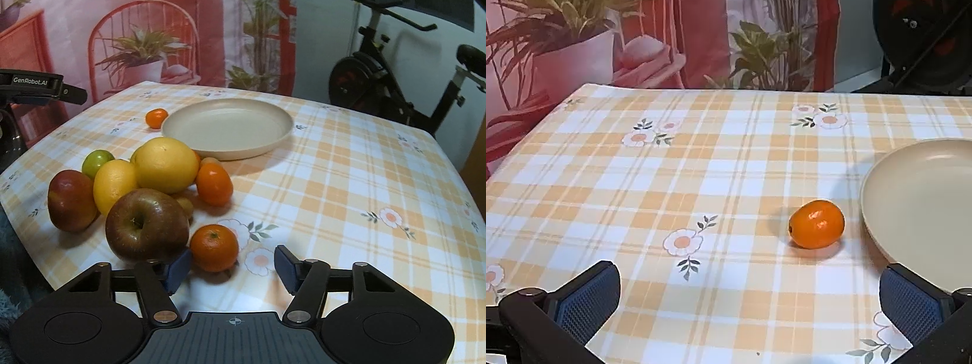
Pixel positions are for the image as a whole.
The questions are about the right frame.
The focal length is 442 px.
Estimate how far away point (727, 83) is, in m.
0.90
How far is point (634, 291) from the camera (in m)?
0.30
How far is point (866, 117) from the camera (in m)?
0.48
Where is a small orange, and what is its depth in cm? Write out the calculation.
Pixel: (816, 224)
Endpoints: (788, 233), (844, 216)
Size in pixels = sqrt((844 - 788)**2 + (233 - 216)**2) = 59 px
Actual size ~ 4.3 cm
Distance from the camera = focal length * actual size / size in pixels = 442 * 4.3 / 59 = 32.2 cm
